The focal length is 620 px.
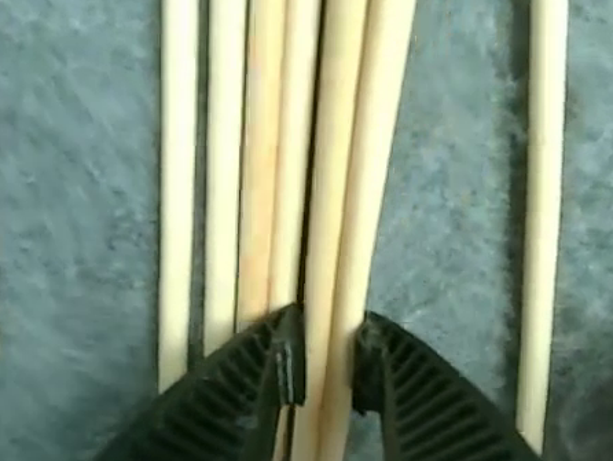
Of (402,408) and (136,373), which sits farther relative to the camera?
(136,373)

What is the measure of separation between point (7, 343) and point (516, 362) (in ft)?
0.336

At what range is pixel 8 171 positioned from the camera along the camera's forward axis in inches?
4.65

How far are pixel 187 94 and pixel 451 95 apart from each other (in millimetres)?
46

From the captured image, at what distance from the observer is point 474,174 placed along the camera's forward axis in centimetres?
11.2

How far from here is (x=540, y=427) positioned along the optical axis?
128 millimetres

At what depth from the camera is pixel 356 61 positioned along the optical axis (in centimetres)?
10.5

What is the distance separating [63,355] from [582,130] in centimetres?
11.0

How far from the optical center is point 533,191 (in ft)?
0.364

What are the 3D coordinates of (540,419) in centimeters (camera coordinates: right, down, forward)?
(4.9, 3.9, 12.7)

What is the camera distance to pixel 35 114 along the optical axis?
0.114 meters

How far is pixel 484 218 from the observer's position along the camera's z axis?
4.52 inches

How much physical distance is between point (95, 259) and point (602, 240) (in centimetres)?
9.7

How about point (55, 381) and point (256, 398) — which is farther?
point (55, 381)

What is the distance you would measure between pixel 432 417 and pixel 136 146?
69mm

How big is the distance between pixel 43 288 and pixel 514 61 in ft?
0.322

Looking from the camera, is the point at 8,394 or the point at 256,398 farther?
the point at 8,394

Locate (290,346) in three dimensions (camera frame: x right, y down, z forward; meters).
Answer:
(-0.003, 0.020, 0.109)

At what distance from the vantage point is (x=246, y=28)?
0.106 metres

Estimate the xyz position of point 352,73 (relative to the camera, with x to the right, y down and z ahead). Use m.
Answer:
(0.008, -0.027, 0.106)

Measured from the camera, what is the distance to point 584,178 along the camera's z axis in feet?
0.364
